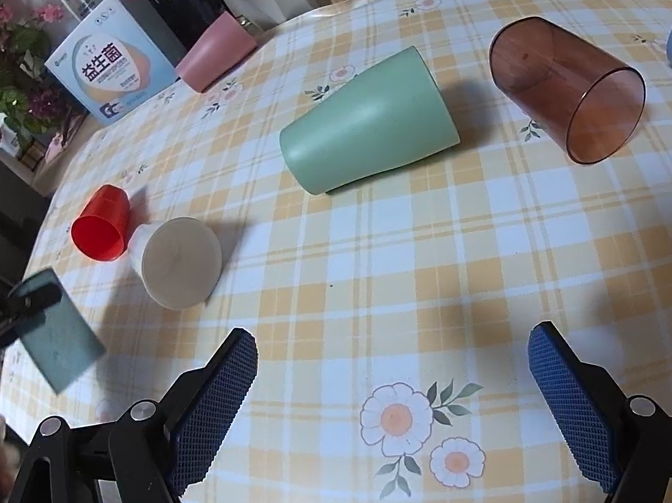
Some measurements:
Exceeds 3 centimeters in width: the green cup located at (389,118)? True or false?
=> true
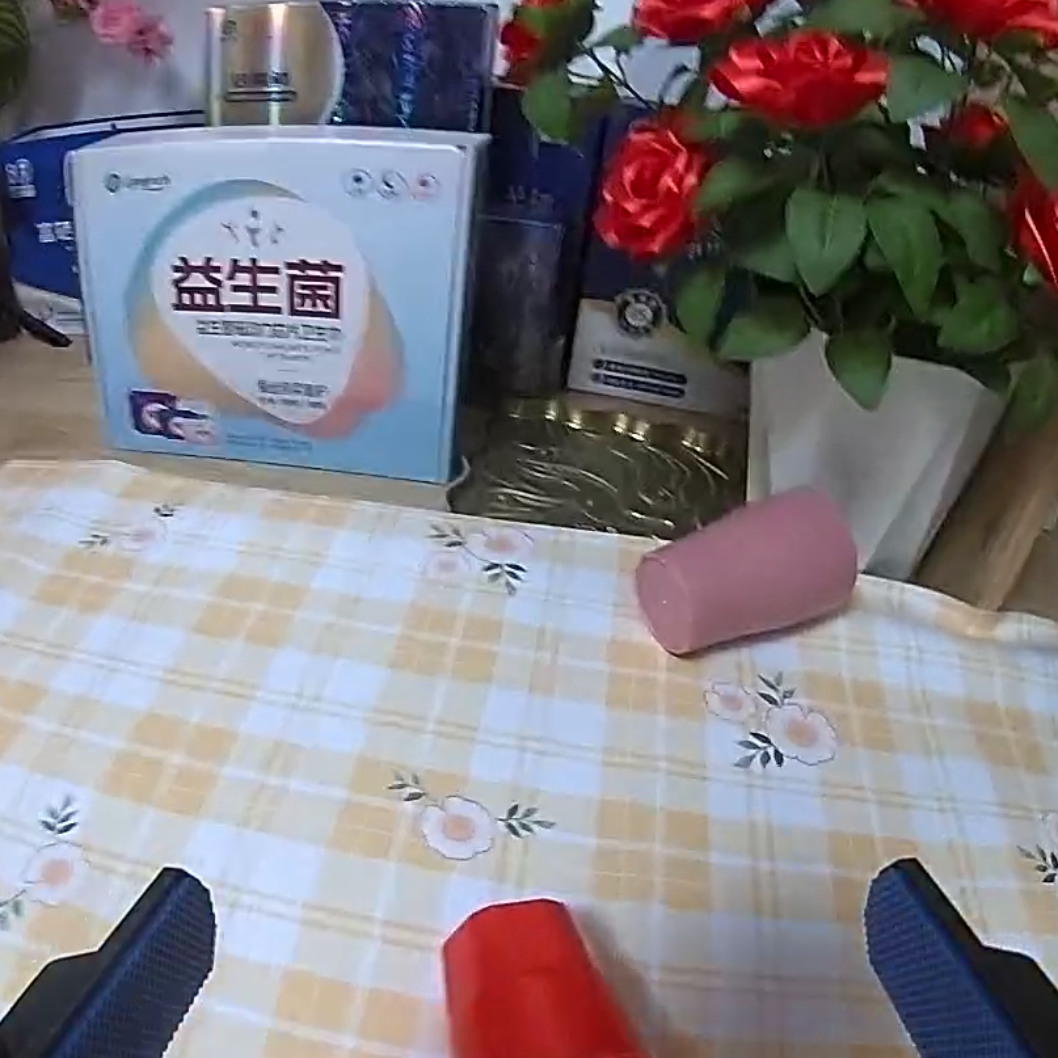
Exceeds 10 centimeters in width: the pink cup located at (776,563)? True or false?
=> false
